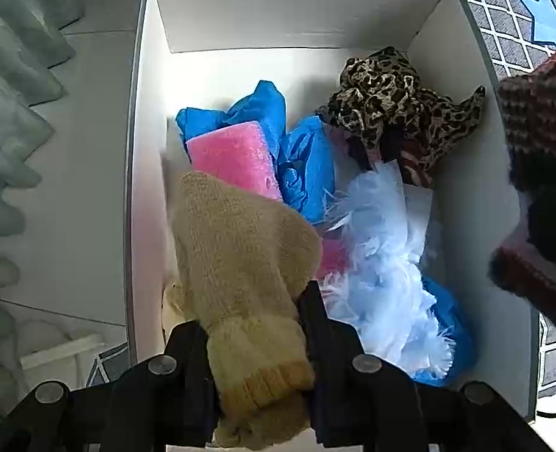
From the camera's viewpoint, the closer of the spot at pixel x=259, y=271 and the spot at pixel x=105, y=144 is the spot at pixel x=259, y=271.
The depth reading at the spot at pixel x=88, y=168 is 79.9 cm.
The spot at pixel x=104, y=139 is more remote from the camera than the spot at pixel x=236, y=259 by 71.8 cm.
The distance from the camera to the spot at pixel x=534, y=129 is 7.4 cm.
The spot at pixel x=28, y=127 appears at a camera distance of 71.4 cm.
